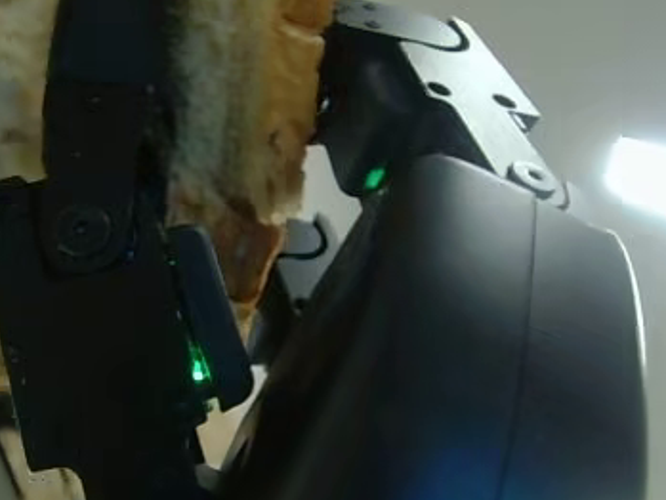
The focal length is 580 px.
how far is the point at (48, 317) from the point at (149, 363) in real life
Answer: About 0.014 meters
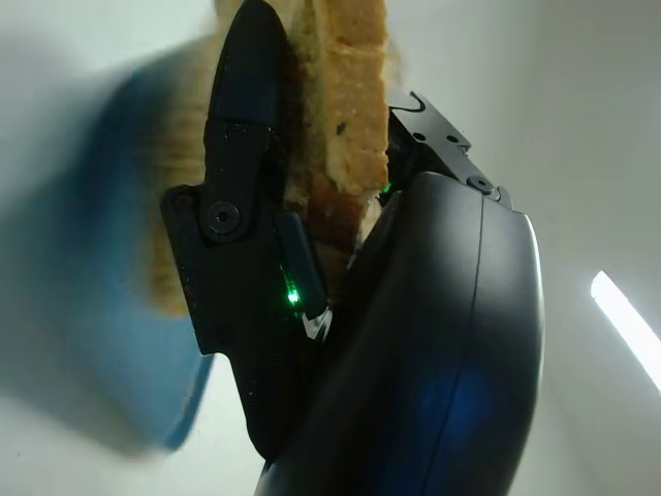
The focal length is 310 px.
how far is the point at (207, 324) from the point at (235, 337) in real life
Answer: About 0.008 meters
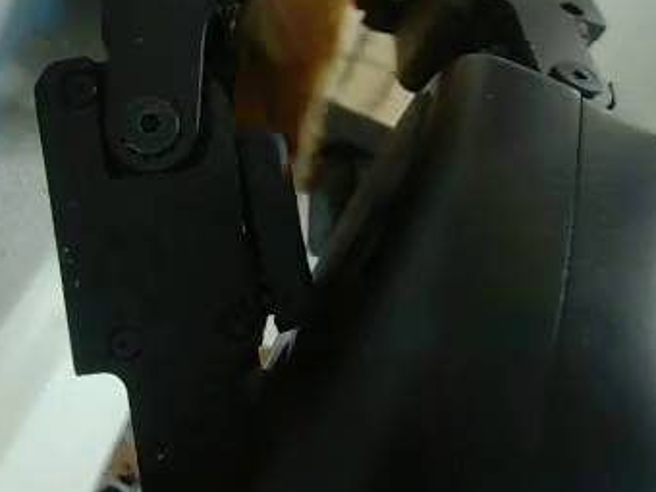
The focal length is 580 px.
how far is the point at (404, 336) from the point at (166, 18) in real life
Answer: About 0.051 meters
